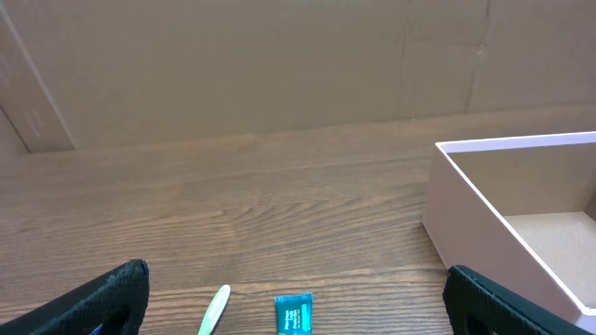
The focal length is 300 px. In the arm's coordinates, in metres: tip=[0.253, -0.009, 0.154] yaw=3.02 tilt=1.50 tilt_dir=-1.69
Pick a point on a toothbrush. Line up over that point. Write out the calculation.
Toothbrush: pixel (215, 312)
Where the gripper would land: below the image
Gap right in the image ≈ -0.083 m
Gap up in the image ≈ 0.099 m
Image right, in the arm's axes = (cos(yaw), sin(yaw)) = (cos(3.02), sin(3.02)) = (-0.993, 0.121)
Image up, in the arm's axes = (-sin(yaw), cos(yaw)) = (-0.121, -0.993)
Move = gap right × image right + gap up × image up = -0.083 × (-0.993, 0.121) + 0.099 × (-0.121, -0.993) = (0.070, -0.108) m
New position = tip + move = (0.253, -0.009) + (0.070, -0.108) = (0.323, -0.117) m
Distance to move = √(0.070² + (-0.108)²) = 0.129 m
Already lined up (within 0.02 m)? 0.129 ≥ 0.02, so no
